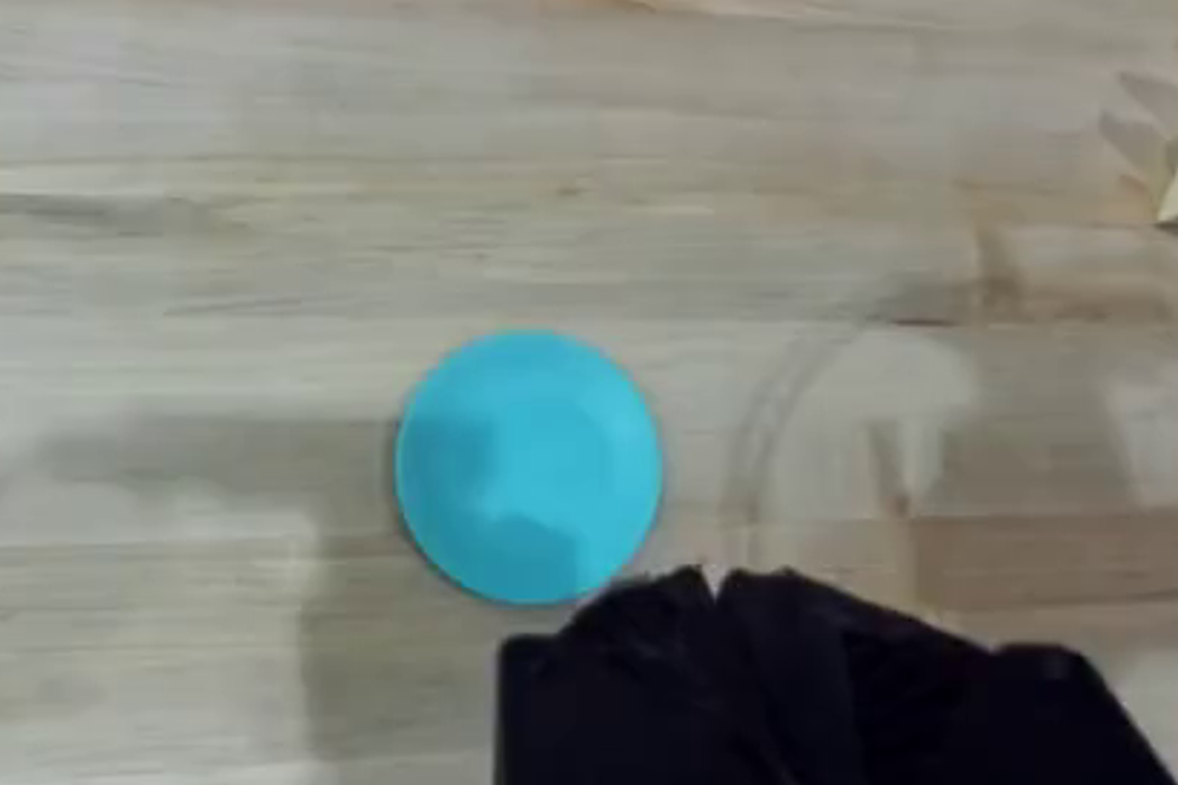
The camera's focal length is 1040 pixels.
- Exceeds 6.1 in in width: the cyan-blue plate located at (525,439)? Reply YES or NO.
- NO
